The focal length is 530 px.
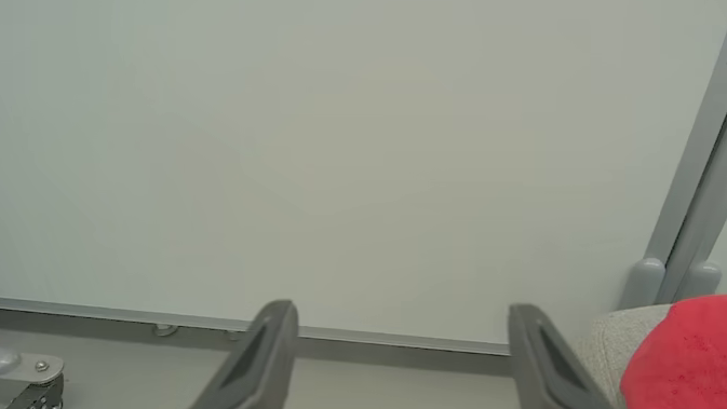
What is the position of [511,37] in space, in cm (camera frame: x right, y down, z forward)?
(14.9, -16.6, 54.7)

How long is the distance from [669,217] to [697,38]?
199 mm

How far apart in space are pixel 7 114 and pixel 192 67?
0.242 m

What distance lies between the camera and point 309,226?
2.177 feet

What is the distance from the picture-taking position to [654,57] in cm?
54.0

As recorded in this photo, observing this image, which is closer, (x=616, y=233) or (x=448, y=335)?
(x=616, y=233)

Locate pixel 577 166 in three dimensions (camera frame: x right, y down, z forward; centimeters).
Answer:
(24.1, -4.2, 59.4)

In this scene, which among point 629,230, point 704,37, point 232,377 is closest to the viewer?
point 232,377

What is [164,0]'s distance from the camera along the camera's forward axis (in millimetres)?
566

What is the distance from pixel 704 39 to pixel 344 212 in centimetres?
41.8

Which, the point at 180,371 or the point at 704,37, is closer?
the point at 704,37

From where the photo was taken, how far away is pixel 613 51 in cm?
54.2

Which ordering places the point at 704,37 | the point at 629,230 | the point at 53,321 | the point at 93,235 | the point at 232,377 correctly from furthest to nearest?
the point at 53,321, the point at 93,235, the point at 629,230, the point at 704,37, the point at 232,377

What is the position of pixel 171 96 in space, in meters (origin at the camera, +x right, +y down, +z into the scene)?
(-0.211, -0.117, 0.609)

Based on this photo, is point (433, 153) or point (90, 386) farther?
point (90, 386)

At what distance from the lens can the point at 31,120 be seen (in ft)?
2.094

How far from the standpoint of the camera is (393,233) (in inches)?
25.79

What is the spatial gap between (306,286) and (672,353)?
1.635ft

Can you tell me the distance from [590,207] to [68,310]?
0.726 meters

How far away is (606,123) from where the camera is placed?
0.572 m

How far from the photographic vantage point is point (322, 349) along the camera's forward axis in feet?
2.641

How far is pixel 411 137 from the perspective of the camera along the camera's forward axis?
1.971 feet

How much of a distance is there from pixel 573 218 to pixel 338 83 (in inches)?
12.27
